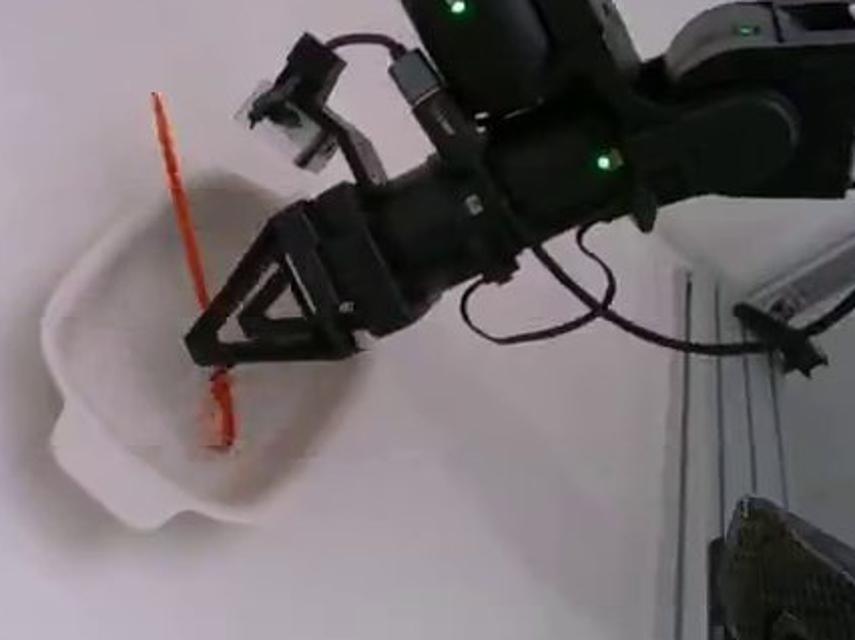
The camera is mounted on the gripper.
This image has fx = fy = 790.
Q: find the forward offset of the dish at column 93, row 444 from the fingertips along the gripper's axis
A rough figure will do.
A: approx. 17 cm
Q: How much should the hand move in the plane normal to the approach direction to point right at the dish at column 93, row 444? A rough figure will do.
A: 10 cm left / 13 cm down
